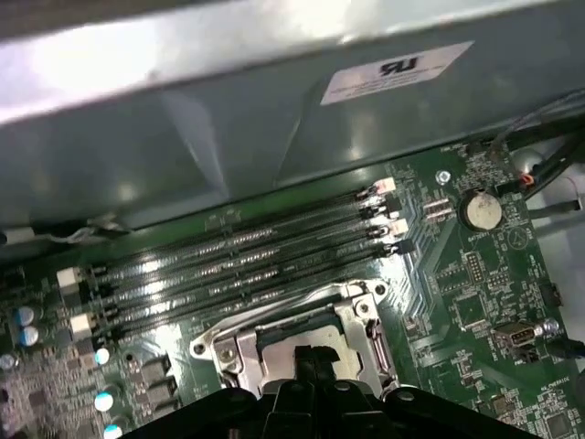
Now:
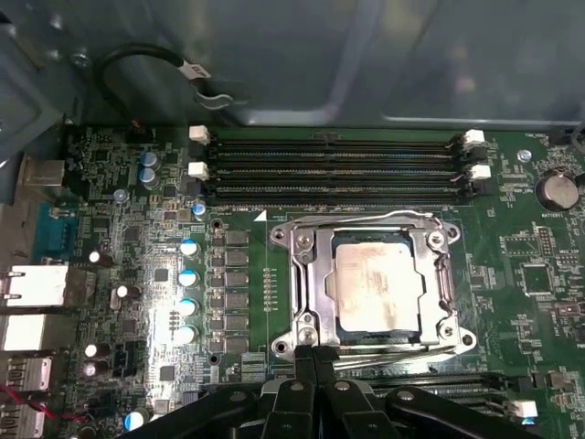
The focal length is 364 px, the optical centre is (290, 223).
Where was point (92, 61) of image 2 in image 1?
out of view
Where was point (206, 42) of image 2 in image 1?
[22, 218]
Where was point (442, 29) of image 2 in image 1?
[309, 141]
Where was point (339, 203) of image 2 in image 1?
[256, 292]
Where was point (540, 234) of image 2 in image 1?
[469, 261]
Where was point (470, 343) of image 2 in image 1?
hidden
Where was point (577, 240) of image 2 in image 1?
[505, 256]
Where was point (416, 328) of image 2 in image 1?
hidden
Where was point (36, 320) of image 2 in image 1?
out of view
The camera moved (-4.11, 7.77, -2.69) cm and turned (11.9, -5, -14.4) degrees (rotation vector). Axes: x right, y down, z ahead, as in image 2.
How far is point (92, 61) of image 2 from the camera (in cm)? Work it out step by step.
Match in image 1: out of view, so can't triangulate
Depth by eye ~ 15.0 cm
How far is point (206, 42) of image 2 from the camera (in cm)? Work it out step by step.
Match in image 1: (22, 218)
Lens distortion: small
With the camera's turn undone = (22, 218) rotated by (-11.9, 5, 14.4) degrees = (68, 232)
Parallax in y = 232 - 42 = 190 px
Pixels from centre = 232 - 223 = 9 px
Depth = (focal length * move down - pixels from centre * move ahead) / parallax = (364 * 7.77 - 9 * (-2.69)) / 190 = (2828.28 - (-24.21)) / 190 = 2852.49 / 190 = 15.0 cm
